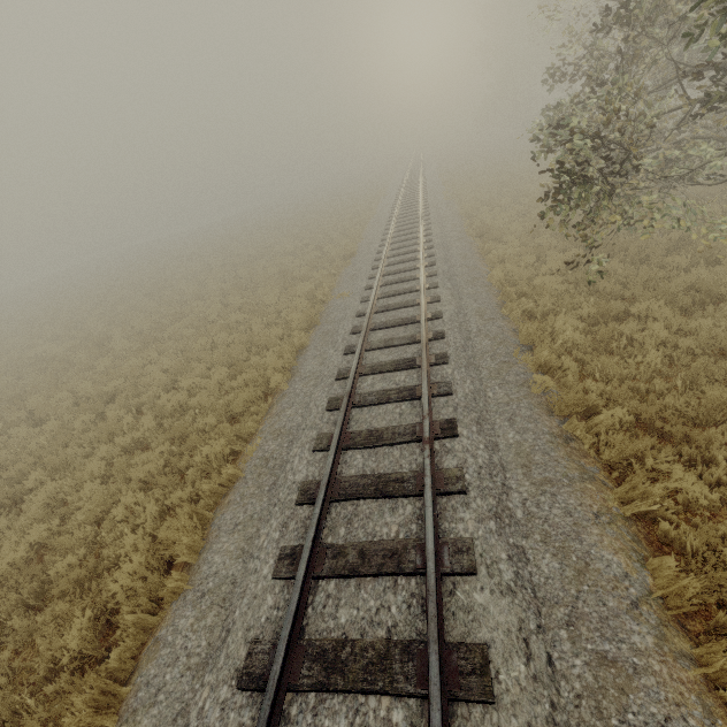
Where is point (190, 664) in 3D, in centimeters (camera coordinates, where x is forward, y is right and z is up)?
(420, -197, -342)

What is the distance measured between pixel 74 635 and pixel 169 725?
214 cm

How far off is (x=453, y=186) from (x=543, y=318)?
71.3ft

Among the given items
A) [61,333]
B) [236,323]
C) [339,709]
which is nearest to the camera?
[339,709]

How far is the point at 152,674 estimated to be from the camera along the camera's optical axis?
4.22 metres

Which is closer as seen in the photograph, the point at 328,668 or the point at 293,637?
the point at 328,668

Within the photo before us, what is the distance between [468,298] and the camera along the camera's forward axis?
10409 millimetres

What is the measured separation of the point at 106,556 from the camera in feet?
20.7

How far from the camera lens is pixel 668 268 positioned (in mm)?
9354

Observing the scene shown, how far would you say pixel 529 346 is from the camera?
26.3ft

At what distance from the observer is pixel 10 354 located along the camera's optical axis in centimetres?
1898

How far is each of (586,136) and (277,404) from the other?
847 centimetres

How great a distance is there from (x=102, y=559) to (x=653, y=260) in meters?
14.2

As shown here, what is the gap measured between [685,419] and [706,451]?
495mm

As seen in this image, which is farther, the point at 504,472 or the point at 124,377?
the point at 124,377

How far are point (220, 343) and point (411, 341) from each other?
7.58 m

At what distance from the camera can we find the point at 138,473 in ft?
24.4

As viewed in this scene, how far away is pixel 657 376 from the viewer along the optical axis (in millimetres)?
6560

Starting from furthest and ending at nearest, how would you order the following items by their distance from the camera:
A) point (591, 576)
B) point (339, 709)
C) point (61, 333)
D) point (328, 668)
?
point (61, 333)
point (591, 576)
point (328, 668)
point (339, 709)

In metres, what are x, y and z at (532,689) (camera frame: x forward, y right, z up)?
(3.19, 1.47, -2.83)

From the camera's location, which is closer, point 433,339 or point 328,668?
point 328,668

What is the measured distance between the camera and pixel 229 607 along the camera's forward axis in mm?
4623
